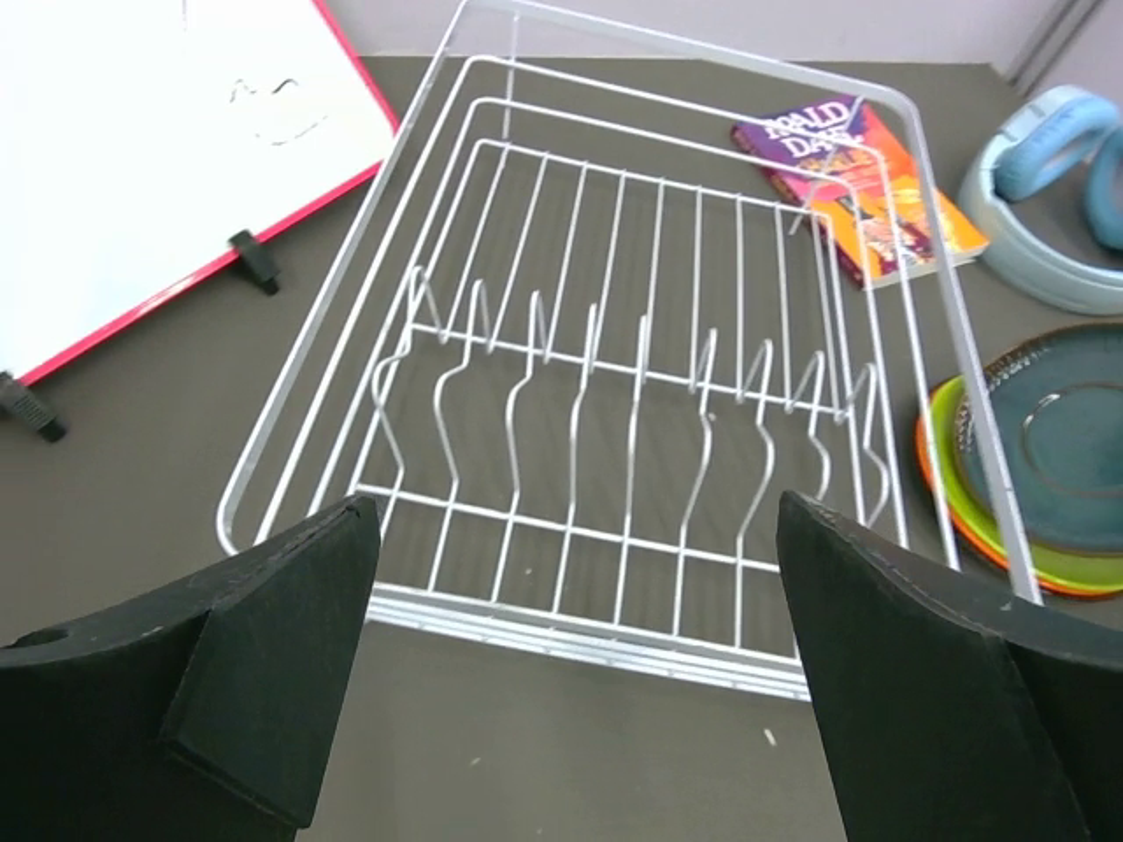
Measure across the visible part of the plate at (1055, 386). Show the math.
Physical size ≈ 13.4 cm
Opposite edges: (1053, 332), (1053, 548)
Size in the image = 548 - 332 = 216 px
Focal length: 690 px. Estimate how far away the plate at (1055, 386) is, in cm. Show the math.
Distance from the camera = focal length * physical size / size in the image = 690 * 13.4 / 216 = 42.8 cm
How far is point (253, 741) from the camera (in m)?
0.094
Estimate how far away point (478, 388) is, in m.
0.410
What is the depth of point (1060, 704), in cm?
6.0
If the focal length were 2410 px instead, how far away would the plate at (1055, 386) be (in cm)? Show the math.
Distance from the camera = focal length * physical size / size in the image = 2410 * 13.4 / 216 = 149.5 cm
